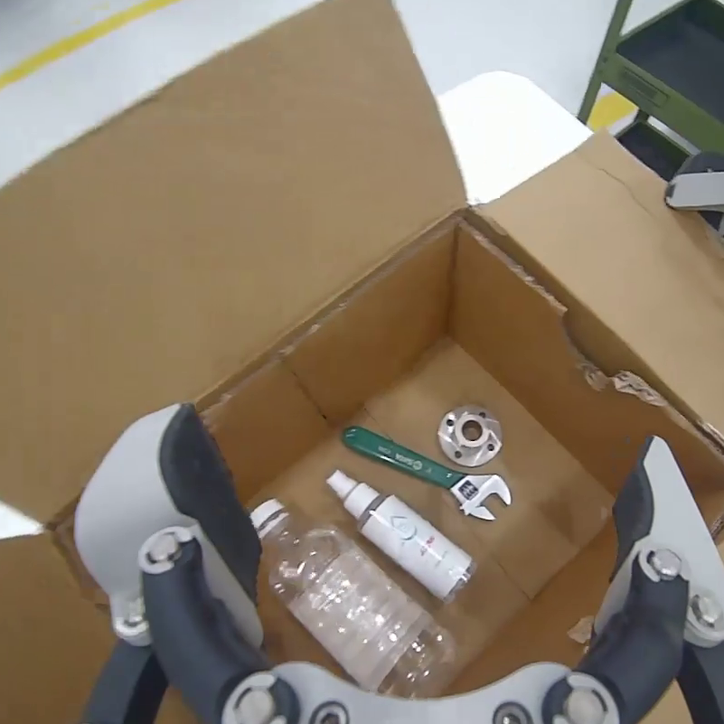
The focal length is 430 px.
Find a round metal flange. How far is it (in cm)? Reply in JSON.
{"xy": [467, 433], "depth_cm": 39.5}
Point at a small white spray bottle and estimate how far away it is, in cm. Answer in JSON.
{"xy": [408, 539], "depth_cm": 33.4}
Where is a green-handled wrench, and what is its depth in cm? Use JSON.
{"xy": [472, 489], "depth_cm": 37.2}
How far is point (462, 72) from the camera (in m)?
1.40
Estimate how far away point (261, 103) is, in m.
0.20
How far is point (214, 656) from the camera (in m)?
0.07
